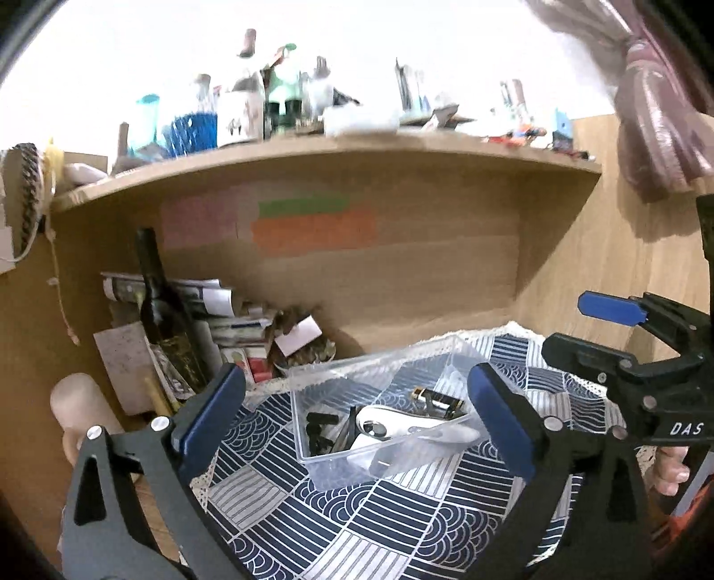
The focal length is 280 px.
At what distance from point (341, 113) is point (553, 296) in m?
0.479

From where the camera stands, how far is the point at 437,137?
22.3cm

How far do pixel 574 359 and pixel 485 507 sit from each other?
211mm

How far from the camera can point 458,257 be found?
502mm

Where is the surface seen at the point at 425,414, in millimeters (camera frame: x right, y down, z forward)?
(94, 172, 341)

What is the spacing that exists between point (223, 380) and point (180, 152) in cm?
25.2

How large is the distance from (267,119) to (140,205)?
1.026 ft

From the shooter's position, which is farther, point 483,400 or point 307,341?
point 307,341

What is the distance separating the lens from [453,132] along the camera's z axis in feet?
0.746

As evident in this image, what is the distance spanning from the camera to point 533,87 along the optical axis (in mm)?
358

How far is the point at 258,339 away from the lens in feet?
1.208

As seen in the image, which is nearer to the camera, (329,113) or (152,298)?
(329,113)

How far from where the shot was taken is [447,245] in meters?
0.491

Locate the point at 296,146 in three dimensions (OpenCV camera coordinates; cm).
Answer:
(-5.1, -12.2, 20.8)

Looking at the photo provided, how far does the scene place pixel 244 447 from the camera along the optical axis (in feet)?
0.967

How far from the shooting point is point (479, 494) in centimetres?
21.0

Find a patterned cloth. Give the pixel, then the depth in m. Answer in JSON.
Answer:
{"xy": [357, 513], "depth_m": 0.209}

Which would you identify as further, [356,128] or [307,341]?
[307,341]
